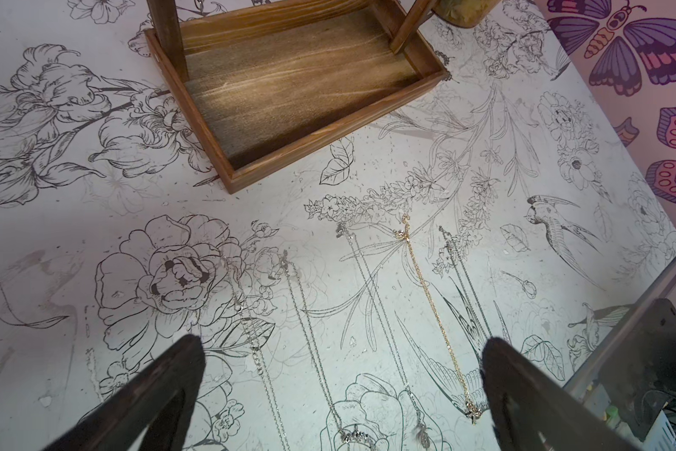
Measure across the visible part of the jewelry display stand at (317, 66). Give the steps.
Real size ≈ 31.8 cm
Edge pixels: (159, 66), (443, 66)
Size in the image = 443 − 159 = 284 px
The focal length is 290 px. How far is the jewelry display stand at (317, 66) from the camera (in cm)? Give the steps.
Distance from the camera = focal length × real size ÷ size in the image = 290 × 31.8 ÷ 284 = 32.5 cm
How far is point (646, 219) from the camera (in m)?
0.49
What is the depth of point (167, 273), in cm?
23.1
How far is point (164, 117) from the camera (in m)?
0.27
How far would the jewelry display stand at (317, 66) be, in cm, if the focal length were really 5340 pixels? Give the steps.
Distance from the camera = focal length × real size ÷ size in the image = 5340 × 31.8 ÷ 284 = 597.9 cm
